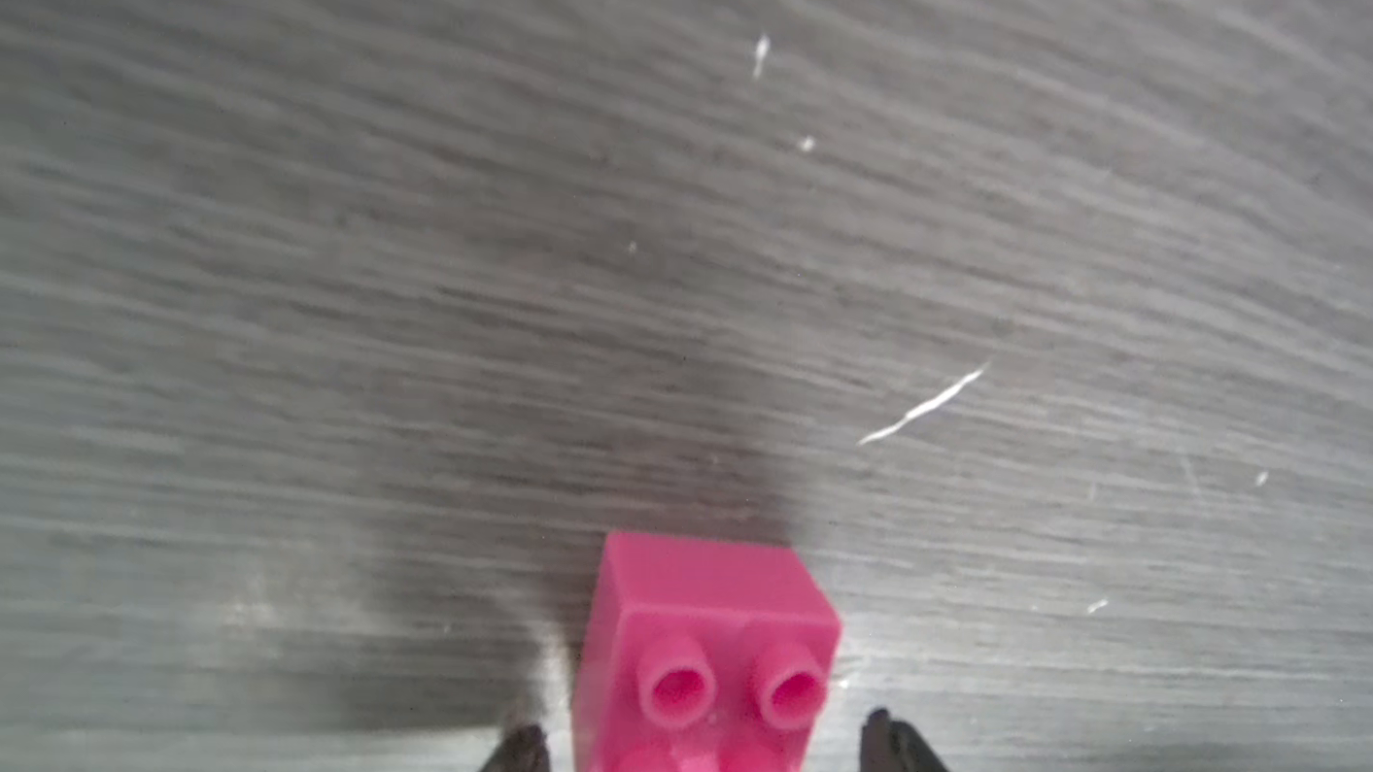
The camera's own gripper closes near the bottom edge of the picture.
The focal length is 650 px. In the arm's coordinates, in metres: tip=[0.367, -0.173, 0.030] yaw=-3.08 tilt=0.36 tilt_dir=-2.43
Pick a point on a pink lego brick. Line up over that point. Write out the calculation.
Pink lego brick: pixel (711, 637)
Spot straight below the gripper: (700, 763)
Error right in the picture ≈ 0.000 m
Error up in the picture ≈ 0.022 m
Picture right, in the arm's axes = (cos(yaw), sin(yaw)) = (cos(-3.08), sin(-3.08)) = (-0.998, -0.062)
Picture up, in the arm's axes = (-sin(yaw), cos(yaw)) = (0.062, -0.998)
Move = error right × picture right + error up × picture up = 0.000 × (-0.998, -0.062) + 0.022 × (0.062, -0.998) = (0.001, -0.022) m
New position = tip + move = (0.367, -0.173) + (0.001, -0.022) = (0.368, -0.195) m
Distance to move = √(0.001² + (-0.022)²) = 0.022 m
Lined up to begin with (within 0.02 m)? 0.022 ≥ 0.02, so no
